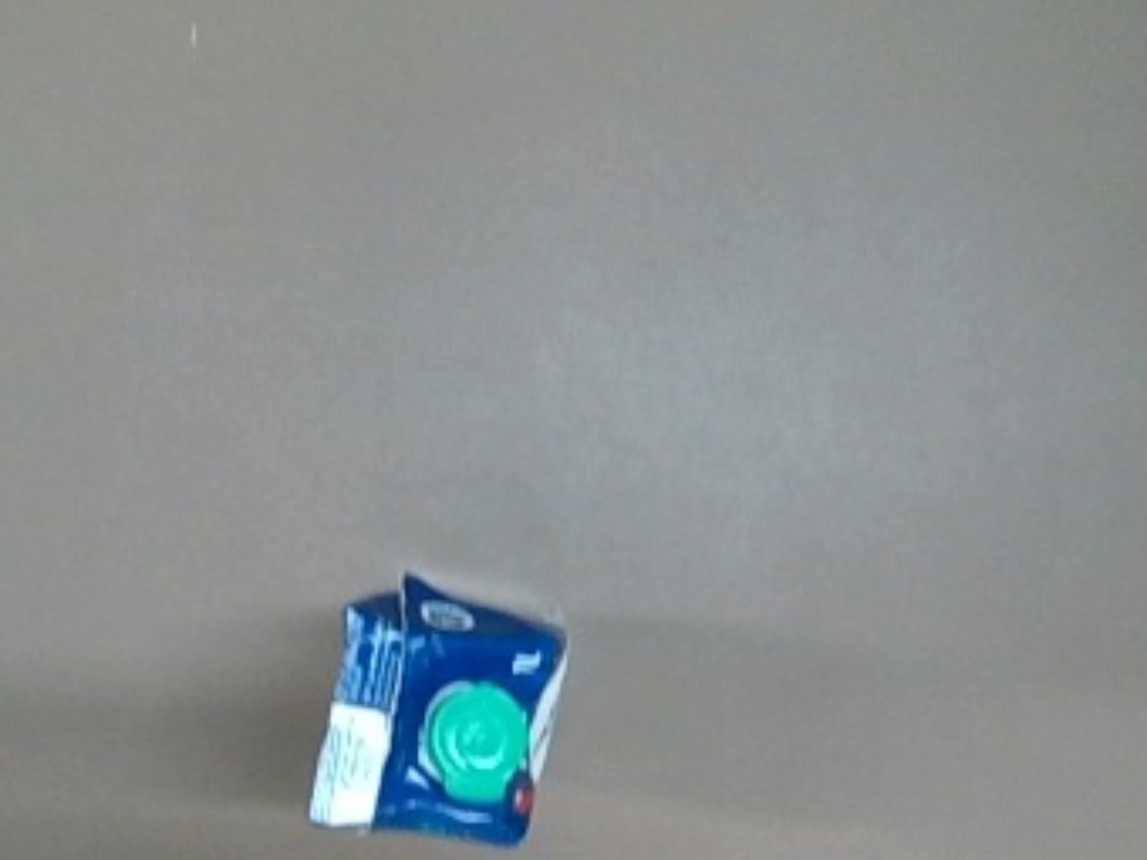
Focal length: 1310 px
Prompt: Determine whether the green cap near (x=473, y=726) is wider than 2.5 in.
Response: no

